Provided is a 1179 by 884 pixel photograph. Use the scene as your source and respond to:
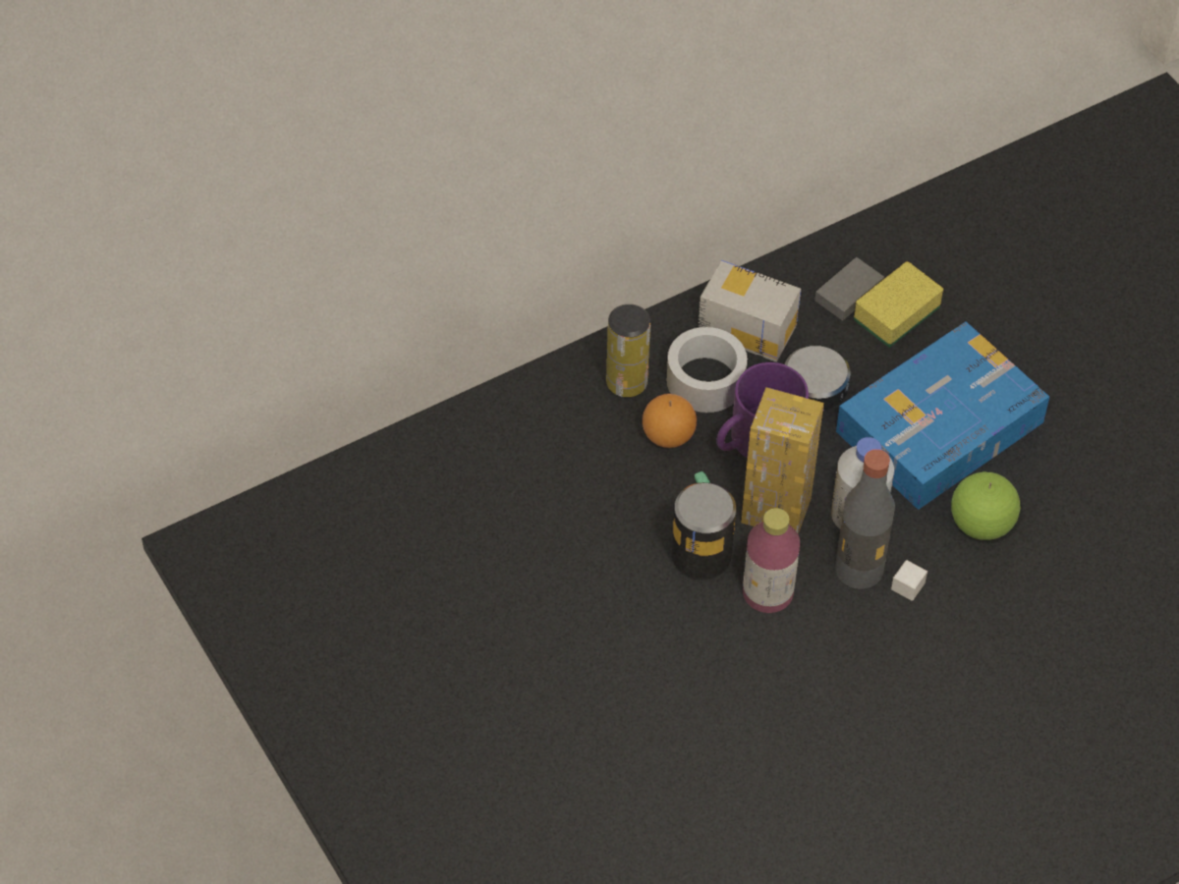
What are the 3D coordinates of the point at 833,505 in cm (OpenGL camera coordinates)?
(30.3, -7.9, -355.9)

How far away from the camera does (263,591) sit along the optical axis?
137.95 inches

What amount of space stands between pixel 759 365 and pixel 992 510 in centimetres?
34.6

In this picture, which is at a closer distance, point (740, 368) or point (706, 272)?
point (740, 368)

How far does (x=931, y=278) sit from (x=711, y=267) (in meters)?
1.085

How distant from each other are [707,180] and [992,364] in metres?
1.405

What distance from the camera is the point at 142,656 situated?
14.417 ft

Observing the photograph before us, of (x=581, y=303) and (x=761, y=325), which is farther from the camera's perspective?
(x=581, y=303)

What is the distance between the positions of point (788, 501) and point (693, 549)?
0.444 feet

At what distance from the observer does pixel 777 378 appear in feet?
11.897

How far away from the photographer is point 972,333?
12.077 feet

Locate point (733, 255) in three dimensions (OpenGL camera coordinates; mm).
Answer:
(245, 317, -4877)

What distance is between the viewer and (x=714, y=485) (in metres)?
3.471

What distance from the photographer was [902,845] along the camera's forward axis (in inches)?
130.39

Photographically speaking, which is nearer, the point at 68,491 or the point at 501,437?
the point at 501,437

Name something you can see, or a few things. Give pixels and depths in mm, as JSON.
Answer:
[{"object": "can", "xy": [628, 350], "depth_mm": 3600}, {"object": "box", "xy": [781, 457], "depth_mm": 3436}]

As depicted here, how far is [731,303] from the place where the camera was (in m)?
3.679

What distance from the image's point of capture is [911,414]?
360.3cm
